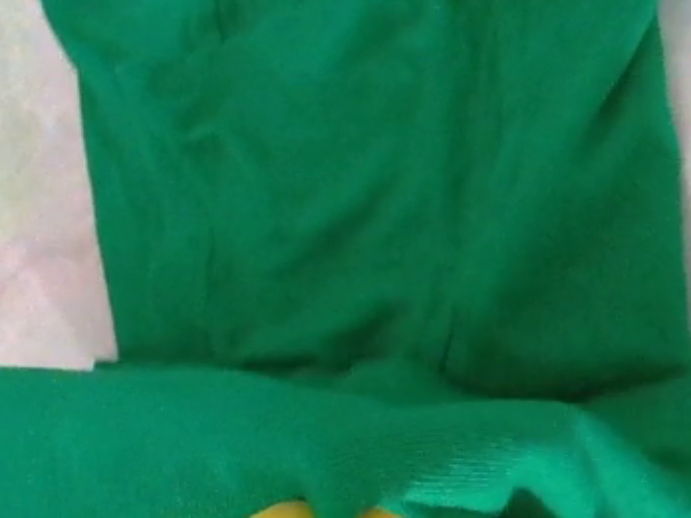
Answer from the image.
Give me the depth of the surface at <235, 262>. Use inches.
About 11.8 in.
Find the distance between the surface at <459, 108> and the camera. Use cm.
About 24.2 cm.
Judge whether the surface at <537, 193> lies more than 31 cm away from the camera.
Nope.
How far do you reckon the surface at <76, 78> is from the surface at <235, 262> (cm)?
About 13.0 cm.
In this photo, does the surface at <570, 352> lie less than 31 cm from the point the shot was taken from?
Yep.
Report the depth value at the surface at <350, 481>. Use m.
About 0.092 m.
